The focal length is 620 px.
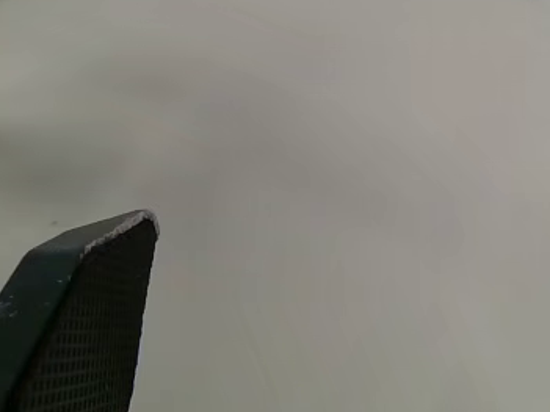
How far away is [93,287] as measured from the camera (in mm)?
75

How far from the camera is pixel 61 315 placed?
6.6 centimetres

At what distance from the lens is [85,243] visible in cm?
7.7

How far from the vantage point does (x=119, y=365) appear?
0.08 m

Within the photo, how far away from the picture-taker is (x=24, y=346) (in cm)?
6.2

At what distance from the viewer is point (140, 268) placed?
3.73 inches

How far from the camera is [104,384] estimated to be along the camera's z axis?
7.7 centimetres

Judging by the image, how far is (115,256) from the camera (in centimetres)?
8.3

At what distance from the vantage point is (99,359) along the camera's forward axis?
0.248 feet
